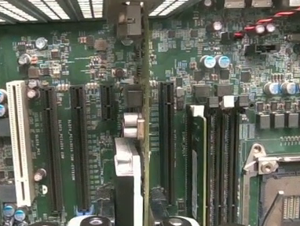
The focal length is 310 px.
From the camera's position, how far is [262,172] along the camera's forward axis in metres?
0.24

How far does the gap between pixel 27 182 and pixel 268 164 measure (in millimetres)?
173

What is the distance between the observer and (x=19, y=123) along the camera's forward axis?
19.9cm

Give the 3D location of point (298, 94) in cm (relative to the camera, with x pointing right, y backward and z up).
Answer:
(10.7, -23.8, 1.4)

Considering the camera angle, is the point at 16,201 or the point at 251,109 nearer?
the point at 16,201

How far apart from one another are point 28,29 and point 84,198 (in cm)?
12.7

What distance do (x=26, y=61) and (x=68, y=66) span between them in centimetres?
2.9

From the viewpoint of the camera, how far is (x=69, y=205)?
0.741 feet

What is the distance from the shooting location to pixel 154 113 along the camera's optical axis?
0.729 ft

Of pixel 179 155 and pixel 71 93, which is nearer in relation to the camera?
pixel 71 93

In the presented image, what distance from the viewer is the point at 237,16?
220 mm

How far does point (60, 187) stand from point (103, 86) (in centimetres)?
8.1

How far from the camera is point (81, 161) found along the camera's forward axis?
220mm

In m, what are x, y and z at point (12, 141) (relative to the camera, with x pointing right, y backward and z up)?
(-0.093, -0.200, -0.019)

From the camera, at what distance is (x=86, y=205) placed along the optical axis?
0.23 m

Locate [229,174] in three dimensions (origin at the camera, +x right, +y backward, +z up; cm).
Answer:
(5.7, -23.8, -4.5)

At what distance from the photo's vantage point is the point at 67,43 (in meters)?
0.21

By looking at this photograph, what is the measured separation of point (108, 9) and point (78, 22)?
52 mm

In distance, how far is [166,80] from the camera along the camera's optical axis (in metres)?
0.22

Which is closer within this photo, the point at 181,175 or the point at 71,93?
the point at 71,93

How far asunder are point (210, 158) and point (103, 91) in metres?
0.09
